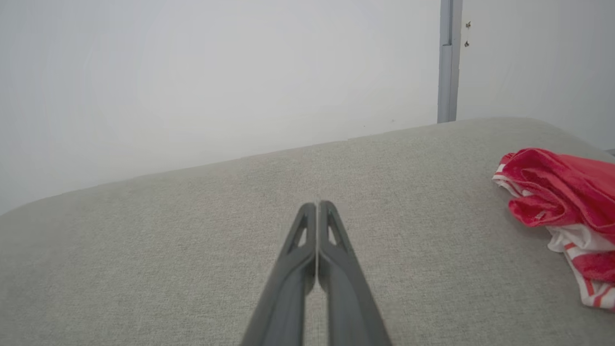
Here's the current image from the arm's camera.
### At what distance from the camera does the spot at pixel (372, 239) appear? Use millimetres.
258

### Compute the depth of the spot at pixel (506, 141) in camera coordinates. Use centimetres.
37.1

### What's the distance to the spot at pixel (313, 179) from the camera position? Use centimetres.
37.8

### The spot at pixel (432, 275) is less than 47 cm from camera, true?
yep

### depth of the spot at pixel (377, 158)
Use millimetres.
396

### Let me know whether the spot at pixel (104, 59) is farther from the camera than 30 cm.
yep

